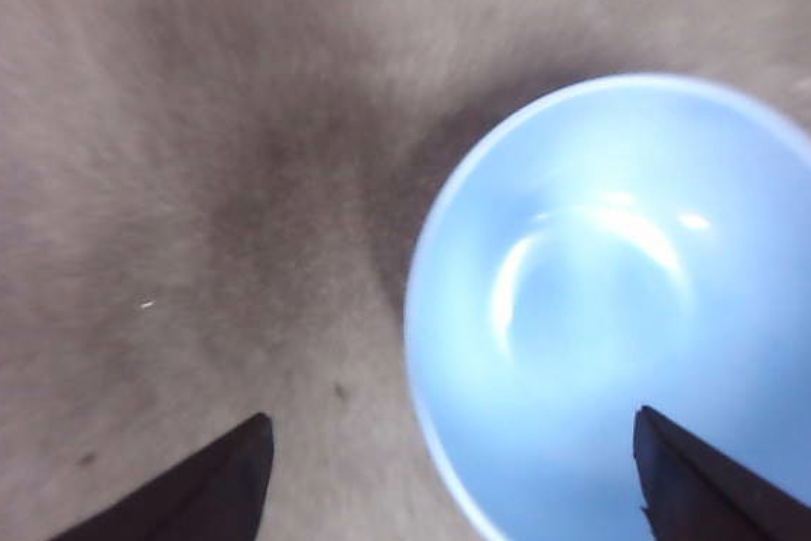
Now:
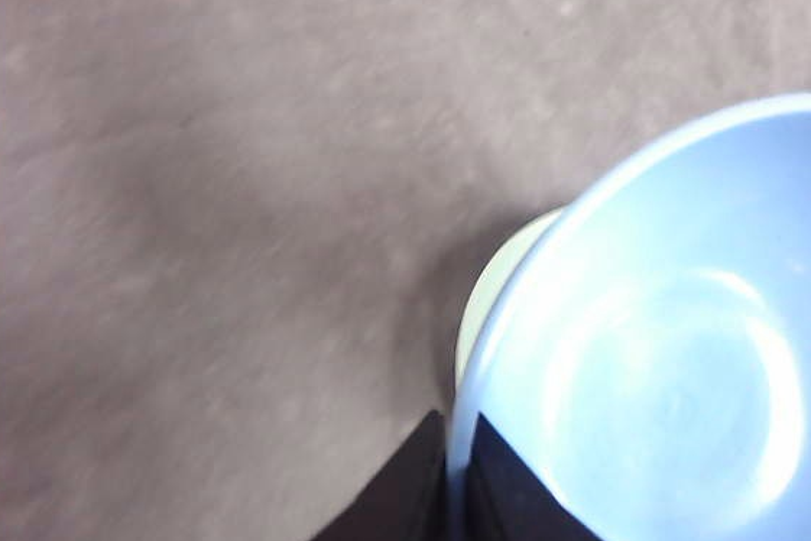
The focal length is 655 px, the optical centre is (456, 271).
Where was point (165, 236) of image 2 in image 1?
out of view
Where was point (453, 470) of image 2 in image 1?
on the gripper
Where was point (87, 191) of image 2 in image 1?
out of view
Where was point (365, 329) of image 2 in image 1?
out of view
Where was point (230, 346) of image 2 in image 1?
out of view
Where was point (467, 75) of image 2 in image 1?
out of view
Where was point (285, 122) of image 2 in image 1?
out of view
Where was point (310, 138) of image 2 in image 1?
out of view
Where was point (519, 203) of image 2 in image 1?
out of view
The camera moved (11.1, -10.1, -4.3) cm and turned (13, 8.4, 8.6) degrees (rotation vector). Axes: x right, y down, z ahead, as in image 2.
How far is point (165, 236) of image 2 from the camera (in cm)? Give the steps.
In image 1: out of view, so can't triangulate
Estimated depth ~ 32.2 cm
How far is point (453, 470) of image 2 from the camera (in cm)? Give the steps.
In image 1: it moves with the camera, so can't triangulate
Estimated depth ~ 10.2 cm
